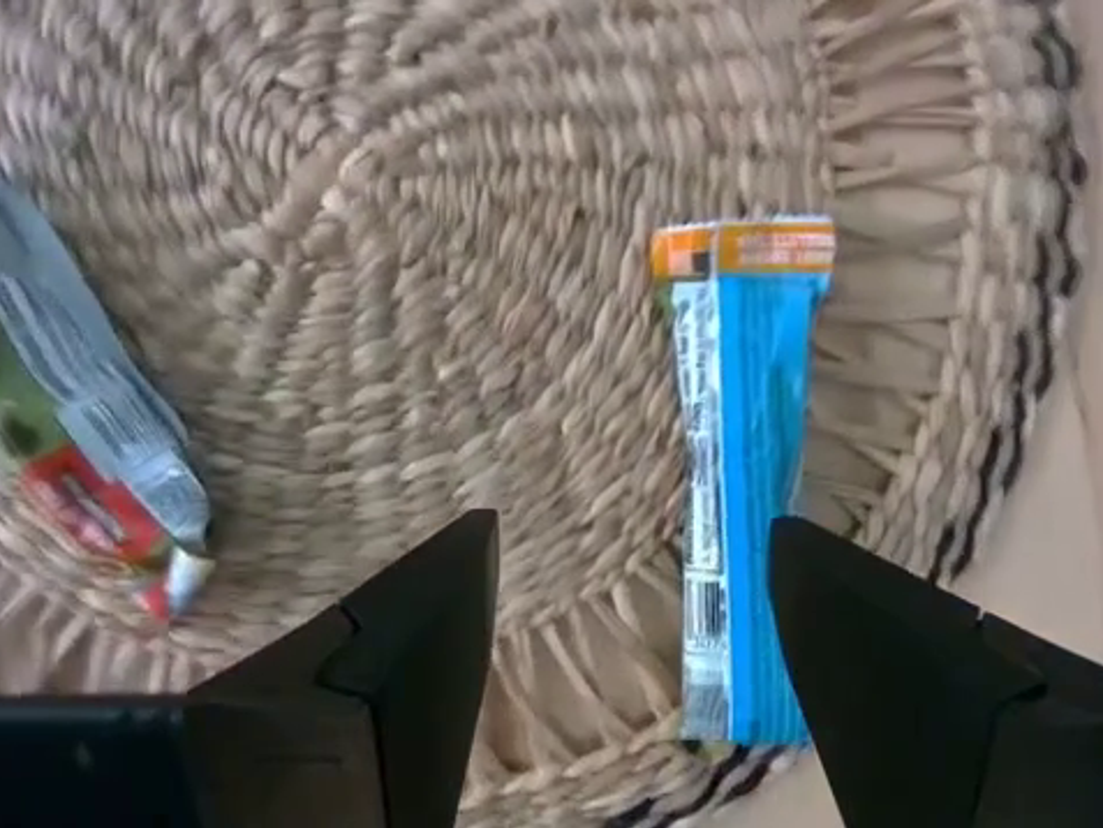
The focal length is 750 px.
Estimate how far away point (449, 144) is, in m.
0.183
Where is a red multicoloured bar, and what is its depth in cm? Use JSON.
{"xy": [45, 396], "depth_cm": 16.2}
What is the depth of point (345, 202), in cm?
18.4
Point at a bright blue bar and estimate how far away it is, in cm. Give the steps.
Pixel: (745, 463)
Endpoints: (743, 223), (743, 743)
Apparent span = 743 - 223 = 520 px
Actual span ≈ 12.1 cm
Depth = focal length × actual span / apparent span = 750 × 12.1 / 520 = 17.5 cm
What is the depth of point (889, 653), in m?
0.074
